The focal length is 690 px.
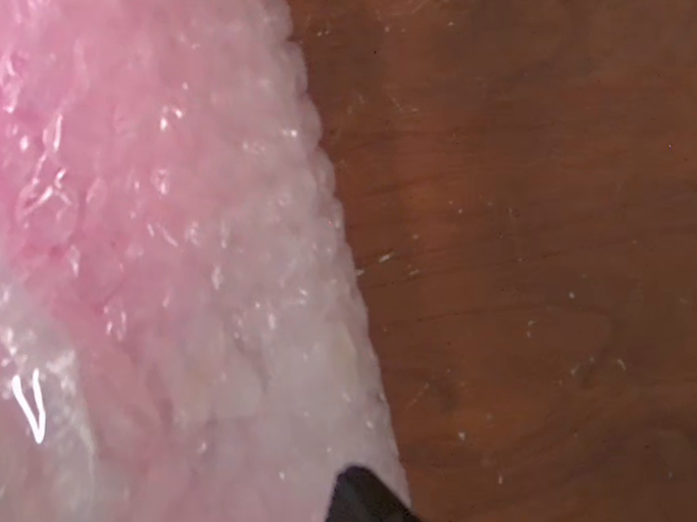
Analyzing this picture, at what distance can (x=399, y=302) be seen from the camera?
220 mm

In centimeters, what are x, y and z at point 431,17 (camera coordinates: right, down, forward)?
(2.2, -6.1, 20.0)

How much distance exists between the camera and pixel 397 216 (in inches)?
8.37

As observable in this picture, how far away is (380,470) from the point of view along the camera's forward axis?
0.199 m

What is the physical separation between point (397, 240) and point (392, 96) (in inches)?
1.50

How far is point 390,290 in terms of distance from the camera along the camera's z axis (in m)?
0.218

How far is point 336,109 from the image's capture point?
19.8 cm

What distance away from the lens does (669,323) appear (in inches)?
9.90

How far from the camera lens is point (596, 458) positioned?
256 mm

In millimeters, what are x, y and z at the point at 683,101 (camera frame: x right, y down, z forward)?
(86, -44, 233)

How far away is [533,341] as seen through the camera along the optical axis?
0.781 feet

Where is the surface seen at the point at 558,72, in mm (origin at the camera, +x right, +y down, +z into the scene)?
(54, -49, 217)

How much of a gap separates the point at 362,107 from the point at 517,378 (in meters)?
0.088

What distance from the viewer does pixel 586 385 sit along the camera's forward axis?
0.814 ft
